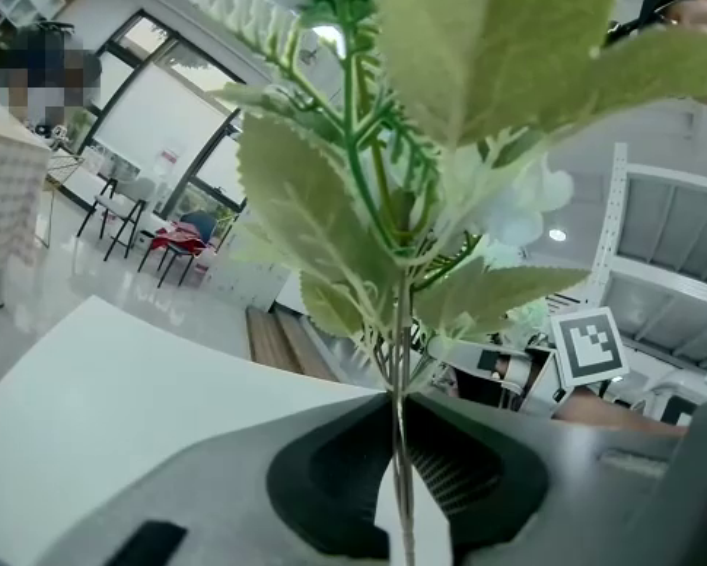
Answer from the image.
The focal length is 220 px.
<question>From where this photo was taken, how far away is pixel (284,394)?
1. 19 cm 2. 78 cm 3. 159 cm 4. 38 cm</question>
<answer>4. 38 cm</answer>
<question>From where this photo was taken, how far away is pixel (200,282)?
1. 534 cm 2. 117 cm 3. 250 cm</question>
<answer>3. 250 cm</answer>
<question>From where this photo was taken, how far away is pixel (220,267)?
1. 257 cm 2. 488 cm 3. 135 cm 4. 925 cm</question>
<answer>1. 257 cm</answer>
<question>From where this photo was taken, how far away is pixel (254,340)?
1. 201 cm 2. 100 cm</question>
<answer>1. 201 cm</answer>
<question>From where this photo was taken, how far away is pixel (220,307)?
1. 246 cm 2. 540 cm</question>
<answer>1. 246 cm</answer>
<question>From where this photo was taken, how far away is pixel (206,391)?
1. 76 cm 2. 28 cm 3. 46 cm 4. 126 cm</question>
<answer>2. 28 cm</answer>
